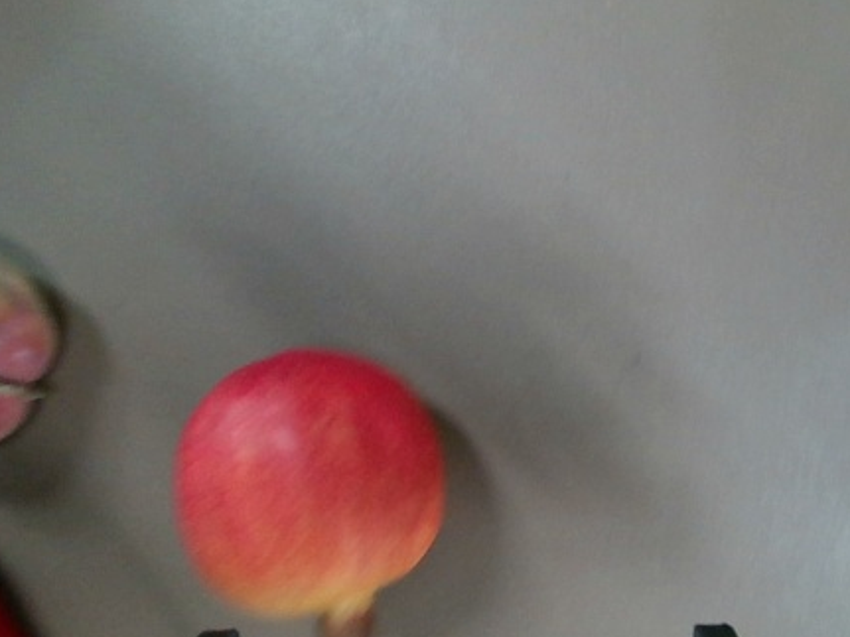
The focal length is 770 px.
The real-world width of the fruit is close to 3.0 inches.
Judging by eye, the fruit is 7.8 inches from the camera.
